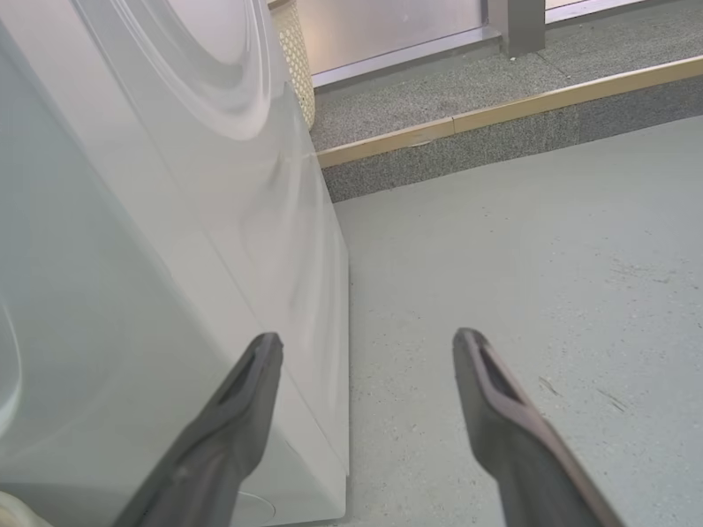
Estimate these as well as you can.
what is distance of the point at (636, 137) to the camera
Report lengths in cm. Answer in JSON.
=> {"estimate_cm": 82.8}
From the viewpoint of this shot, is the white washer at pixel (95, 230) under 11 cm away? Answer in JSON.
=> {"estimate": false}
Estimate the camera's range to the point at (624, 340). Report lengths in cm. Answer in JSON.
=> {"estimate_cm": 50.8}
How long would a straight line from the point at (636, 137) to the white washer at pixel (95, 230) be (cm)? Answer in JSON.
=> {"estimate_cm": 95.3}
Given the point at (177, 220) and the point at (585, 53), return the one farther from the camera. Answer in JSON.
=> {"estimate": "point at (585, 53)"}
